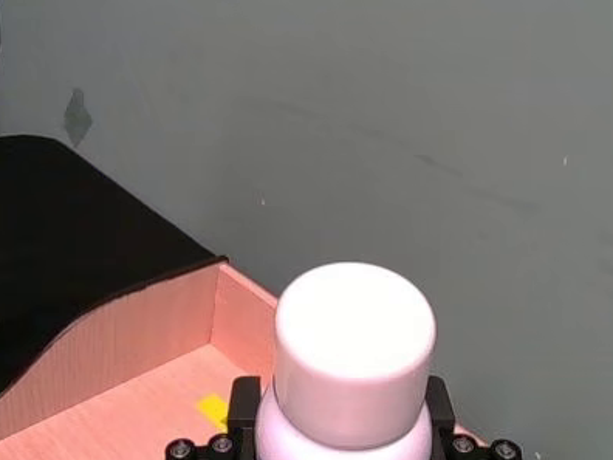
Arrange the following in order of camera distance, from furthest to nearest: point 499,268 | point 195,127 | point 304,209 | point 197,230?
1. point 197,230
2. point 195,127
3. point 304,209
4. point 499,268

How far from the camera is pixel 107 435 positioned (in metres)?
0.286

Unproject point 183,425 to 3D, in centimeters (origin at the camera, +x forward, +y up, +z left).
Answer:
(29.9, -9.4, 6.0)

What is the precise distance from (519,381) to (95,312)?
0.919ft

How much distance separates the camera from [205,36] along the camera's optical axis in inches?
21.52

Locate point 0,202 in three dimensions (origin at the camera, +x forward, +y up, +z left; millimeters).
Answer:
(627, 29, 315)

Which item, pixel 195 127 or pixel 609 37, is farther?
pixel 195 127

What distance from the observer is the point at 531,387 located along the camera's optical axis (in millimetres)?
406

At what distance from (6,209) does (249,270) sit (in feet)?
0.848

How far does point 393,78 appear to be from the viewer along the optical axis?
42.0cm

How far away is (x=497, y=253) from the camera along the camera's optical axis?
39.8cm

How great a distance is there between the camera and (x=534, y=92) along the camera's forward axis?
0.354 meters

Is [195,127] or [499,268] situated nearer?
[499,268]

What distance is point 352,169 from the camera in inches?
18.35

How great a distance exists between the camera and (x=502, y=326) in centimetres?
40.9

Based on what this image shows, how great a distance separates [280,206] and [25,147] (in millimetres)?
402

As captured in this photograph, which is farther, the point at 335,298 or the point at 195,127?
the point at 195,127

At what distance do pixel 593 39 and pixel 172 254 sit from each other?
41.0cm

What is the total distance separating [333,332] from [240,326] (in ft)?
0.701

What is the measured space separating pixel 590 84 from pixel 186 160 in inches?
15.55

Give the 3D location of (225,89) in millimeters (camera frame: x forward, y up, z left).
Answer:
(545, 127, 73)

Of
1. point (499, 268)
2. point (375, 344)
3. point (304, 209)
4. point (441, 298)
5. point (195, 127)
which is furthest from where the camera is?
point (195, 127)

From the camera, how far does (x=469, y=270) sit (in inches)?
16.41
